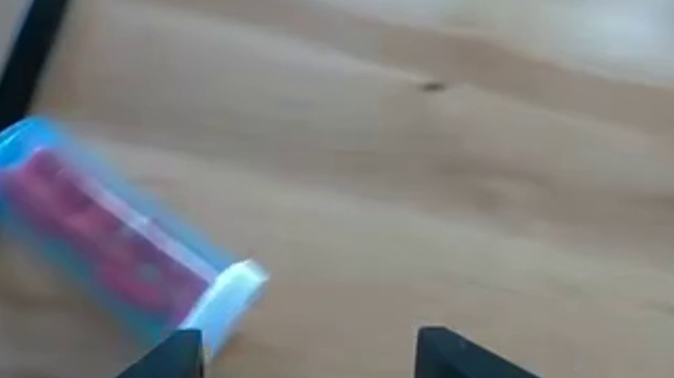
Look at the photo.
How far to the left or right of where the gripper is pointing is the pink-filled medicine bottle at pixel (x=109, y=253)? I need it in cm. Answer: Left: 4.0 cm
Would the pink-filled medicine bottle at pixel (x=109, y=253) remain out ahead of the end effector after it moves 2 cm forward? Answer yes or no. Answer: Yes
